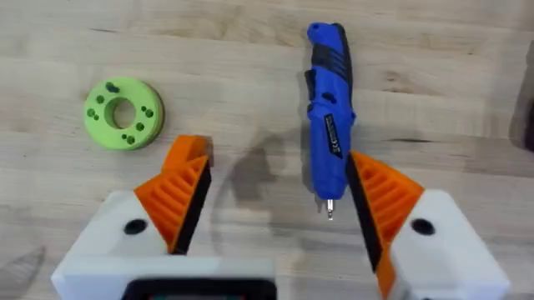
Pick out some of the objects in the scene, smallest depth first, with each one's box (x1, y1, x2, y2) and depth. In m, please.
blue electric screwdriver: [305, 22, 356, 220], 0.338 m
green round plastic disc: [83, 77, 164, 150], 0.366 m

